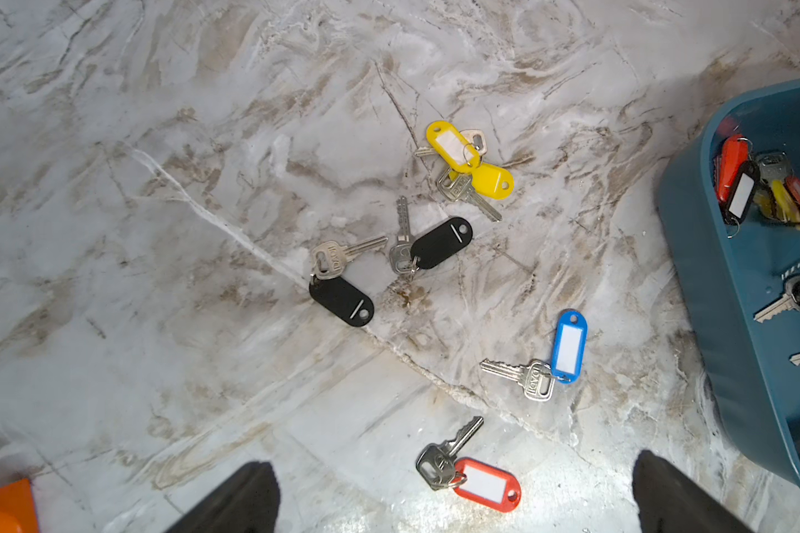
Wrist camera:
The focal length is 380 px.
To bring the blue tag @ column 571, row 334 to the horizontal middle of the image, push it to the left.
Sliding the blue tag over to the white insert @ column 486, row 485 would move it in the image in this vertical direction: down.
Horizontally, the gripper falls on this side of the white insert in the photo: left
